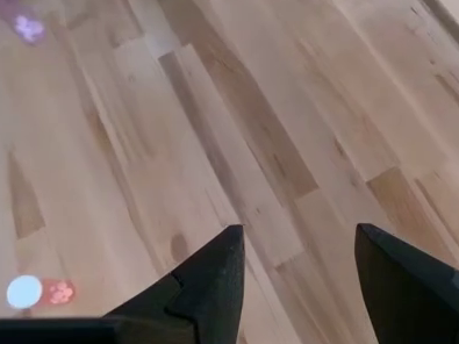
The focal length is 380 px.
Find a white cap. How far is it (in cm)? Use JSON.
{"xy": [26, 288], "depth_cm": 30.9}
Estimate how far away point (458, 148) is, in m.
0.393
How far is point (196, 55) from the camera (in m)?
0.443
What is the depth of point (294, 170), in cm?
39.4
